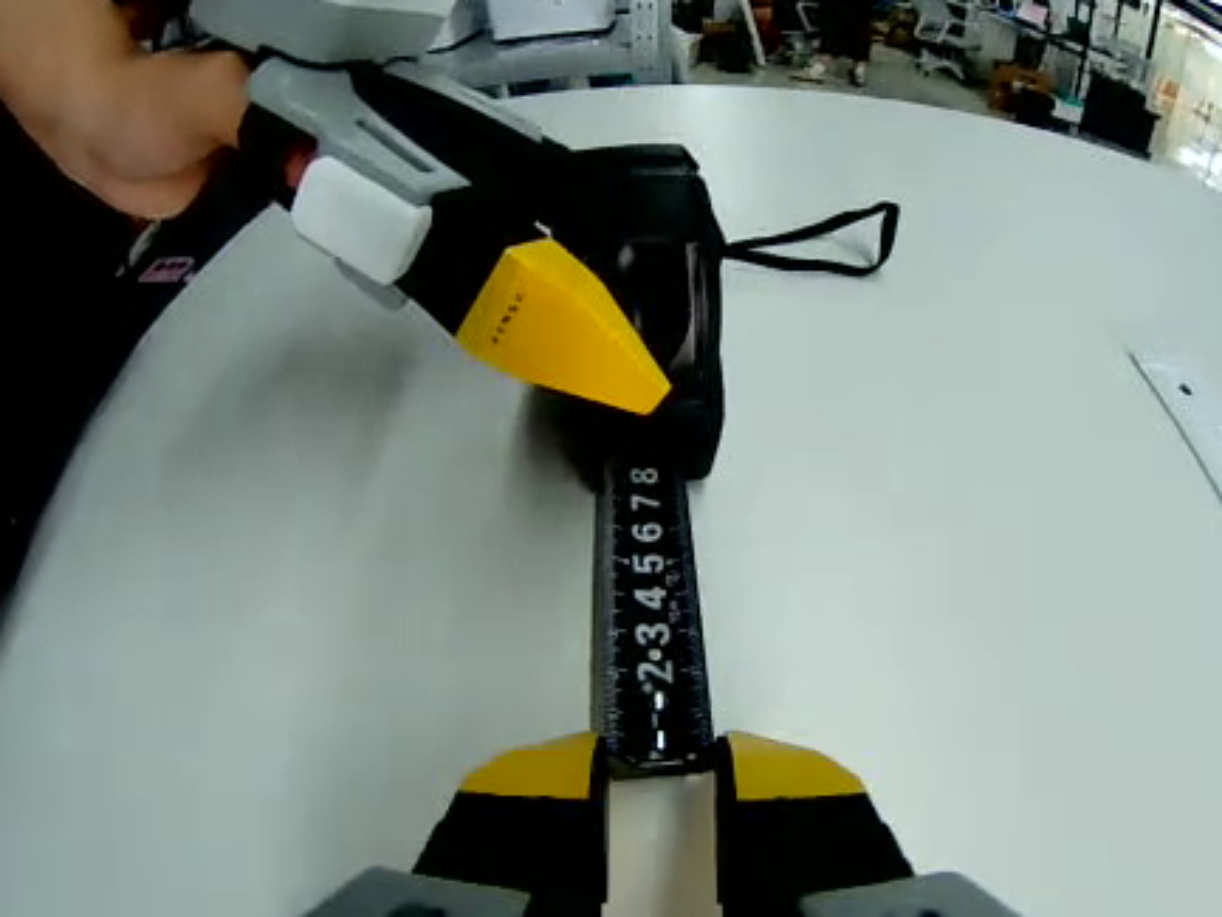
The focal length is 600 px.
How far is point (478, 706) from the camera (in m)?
0.135
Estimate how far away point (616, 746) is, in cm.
10.9
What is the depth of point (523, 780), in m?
0.083
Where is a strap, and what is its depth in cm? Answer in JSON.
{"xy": [887, 210], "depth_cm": 25.4}
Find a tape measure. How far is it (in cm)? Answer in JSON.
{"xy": [653, 718], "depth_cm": 11.4}
